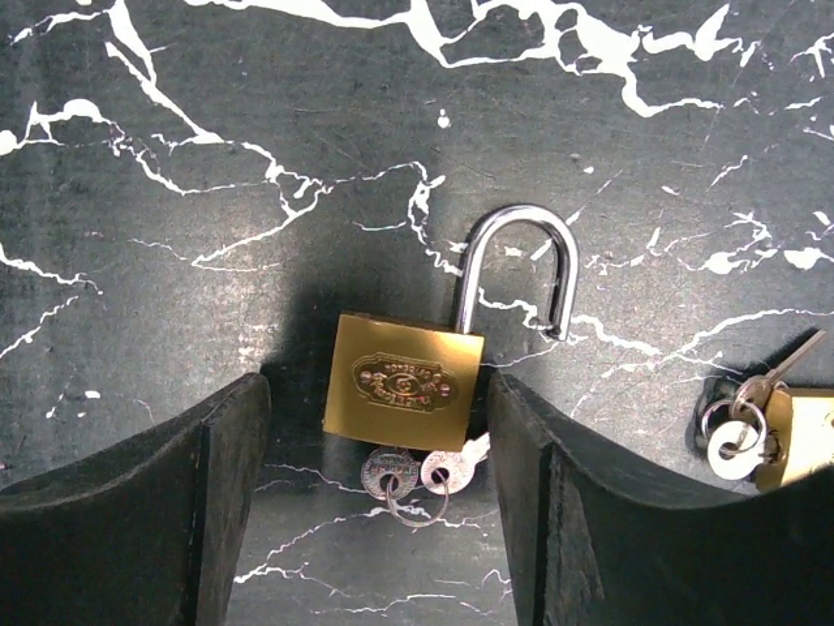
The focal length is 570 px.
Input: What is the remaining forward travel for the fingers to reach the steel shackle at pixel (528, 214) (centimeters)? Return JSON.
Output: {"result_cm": 3.1}
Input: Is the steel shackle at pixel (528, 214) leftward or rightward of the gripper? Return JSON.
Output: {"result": "right"}
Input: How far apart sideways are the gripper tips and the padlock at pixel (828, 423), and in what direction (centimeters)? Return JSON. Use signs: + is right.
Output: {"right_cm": 11.6}
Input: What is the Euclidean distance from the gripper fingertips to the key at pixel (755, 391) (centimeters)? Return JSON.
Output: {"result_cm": 10.0}
